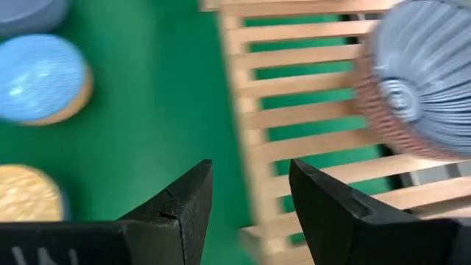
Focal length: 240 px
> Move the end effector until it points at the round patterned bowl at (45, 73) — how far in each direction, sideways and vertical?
259 mm to the left / 19 mm up.
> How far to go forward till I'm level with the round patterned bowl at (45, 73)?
~224 mm.
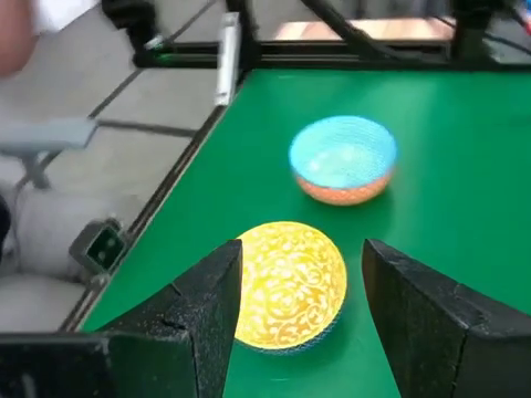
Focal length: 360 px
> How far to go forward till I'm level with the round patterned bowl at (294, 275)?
~220 mm.
